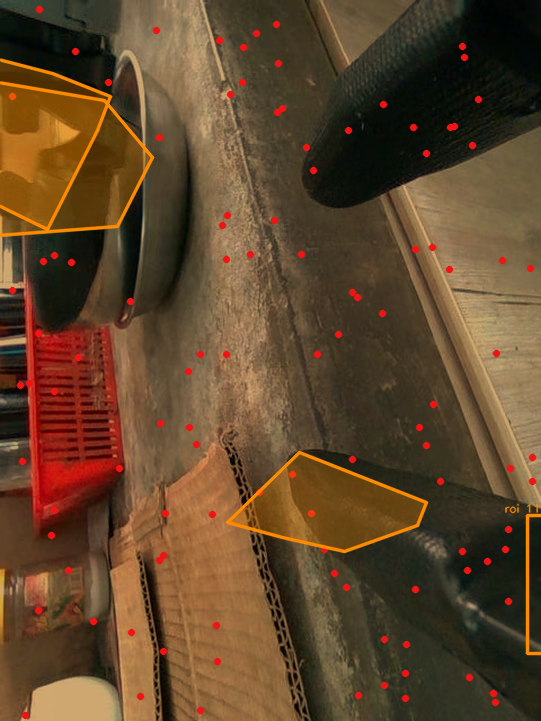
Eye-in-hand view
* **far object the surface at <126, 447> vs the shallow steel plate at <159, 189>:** the surface at <126, 447>
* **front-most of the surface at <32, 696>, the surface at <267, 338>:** the surface at <267, 338>
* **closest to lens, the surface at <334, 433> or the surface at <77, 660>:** the surface at <334, 433>
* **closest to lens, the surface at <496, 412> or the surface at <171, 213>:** the surface at <496, 412>
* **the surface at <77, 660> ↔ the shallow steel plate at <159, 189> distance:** 56cm
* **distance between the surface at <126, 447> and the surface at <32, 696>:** 26cm
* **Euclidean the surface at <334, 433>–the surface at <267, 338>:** 5cm
